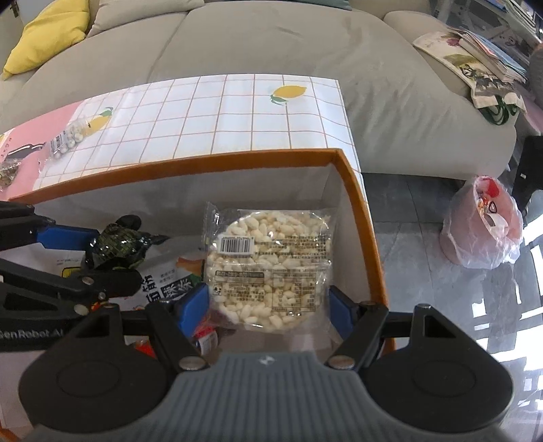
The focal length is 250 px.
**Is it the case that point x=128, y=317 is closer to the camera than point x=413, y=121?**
yes

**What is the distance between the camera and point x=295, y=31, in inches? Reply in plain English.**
17.8 inches, roughly.

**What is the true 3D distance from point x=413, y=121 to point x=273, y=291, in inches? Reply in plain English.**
Best guess: 21.3 inches.

